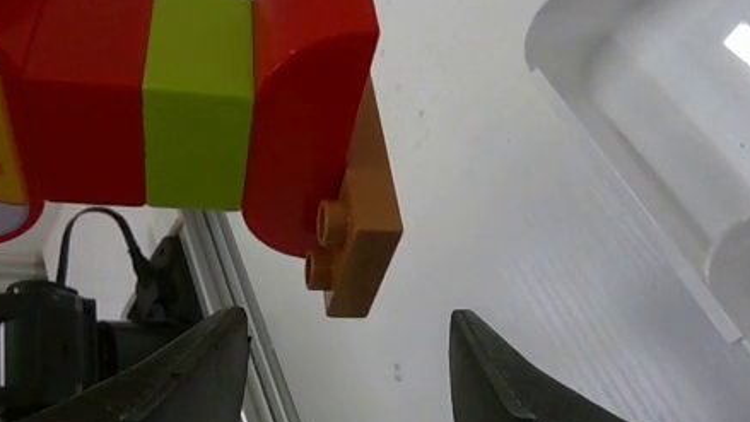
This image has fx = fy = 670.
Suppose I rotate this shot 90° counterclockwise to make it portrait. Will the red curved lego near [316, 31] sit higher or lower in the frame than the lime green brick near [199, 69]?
higher

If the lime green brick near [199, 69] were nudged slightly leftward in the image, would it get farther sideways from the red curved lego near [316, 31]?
yes

